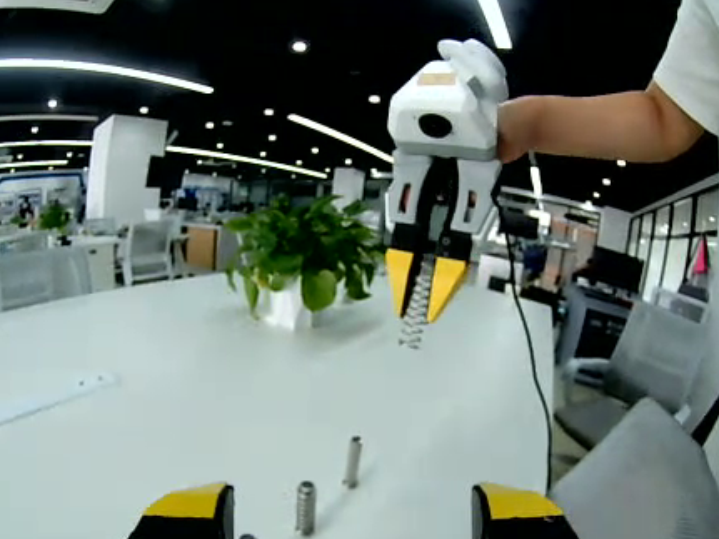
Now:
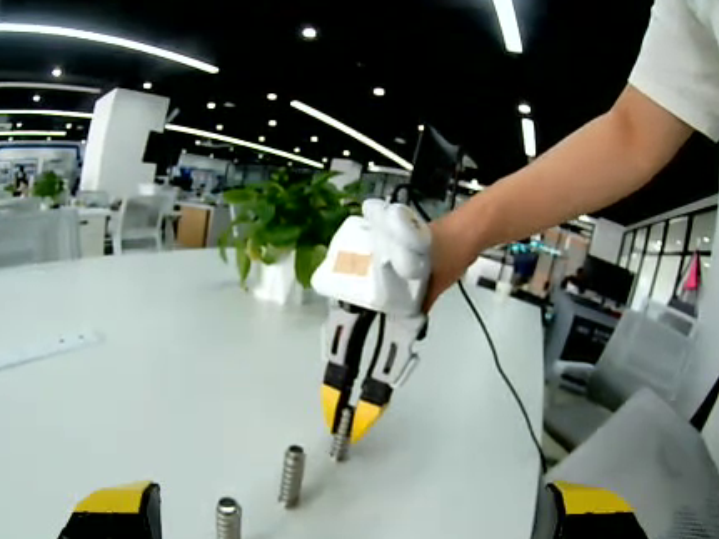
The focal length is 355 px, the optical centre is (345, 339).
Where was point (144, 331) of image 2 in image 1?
[160, 367]
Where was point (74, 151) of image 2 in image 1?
[77, 178]
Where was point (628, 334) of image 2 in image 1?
[640, 325]
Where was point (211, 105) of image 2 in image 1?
[209, 125]
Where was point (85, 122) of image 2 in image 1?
[86, 150]
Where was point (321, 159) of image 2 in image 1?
[323, 169]
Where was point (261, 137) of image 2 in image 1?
[262, 152]
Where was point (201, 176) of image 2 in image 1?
[205, 195]
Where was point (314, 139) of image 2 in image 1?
[315, 150]
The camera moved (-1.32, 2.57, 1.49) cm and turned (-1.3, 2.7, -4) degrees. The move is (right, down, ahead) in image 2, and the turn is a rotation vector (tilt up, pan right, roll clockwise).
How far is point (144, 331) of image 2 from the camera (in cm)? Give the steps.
Match in image 1: (160, 367)
Lens distortion: too large to triangulate
Estimated depth: about 49.5 cm
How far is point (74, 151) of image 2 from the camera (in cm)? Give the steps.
Match in image 1: (77, 178)
Lens distortion: too large to triangulate
Estimated depth: about 405.0 cm
